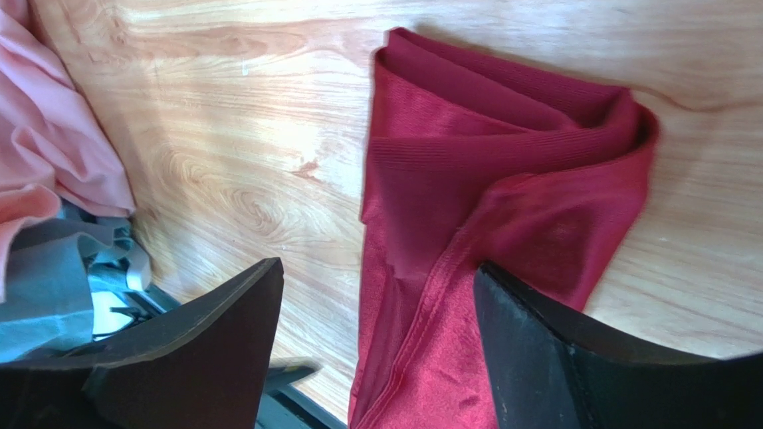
Which way should the end effector shift to line up with the cloth seen at [511, 145], left or right?
A) left B) right
B)
